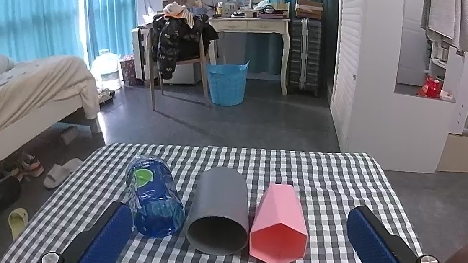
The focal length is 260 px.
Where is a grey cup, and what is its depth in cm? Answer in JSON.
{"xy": [216, 226], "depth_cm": 31.8}
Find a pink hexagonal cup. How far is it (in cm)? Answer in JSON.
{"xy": [279, 235], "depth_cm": 25.3}
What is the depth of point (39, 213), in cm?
31.3
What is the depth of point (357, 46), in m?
1.114
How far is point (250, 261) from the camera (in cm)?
27.7
